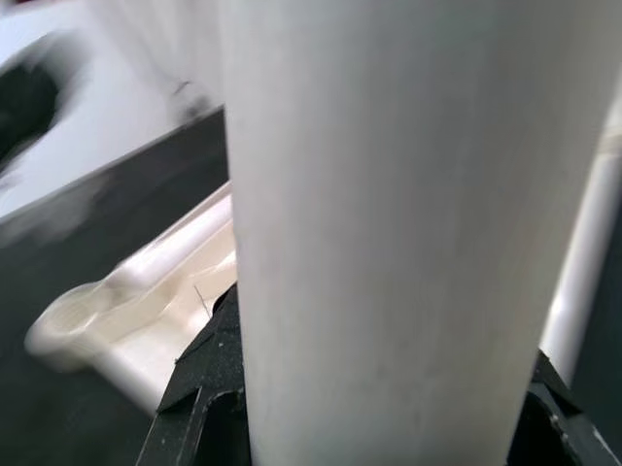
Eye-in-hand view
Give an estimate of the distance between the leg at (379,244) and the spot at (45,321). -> 40.3 centimetres
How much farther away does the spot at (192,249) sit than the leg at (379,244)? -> 35.9 centimetres
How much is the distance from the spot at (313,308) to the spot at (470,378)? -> 2.4 centimetres
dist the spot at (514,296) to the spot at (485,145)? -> 2.1 centimetres
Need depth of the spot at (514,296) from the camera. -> 5.0 centimetres
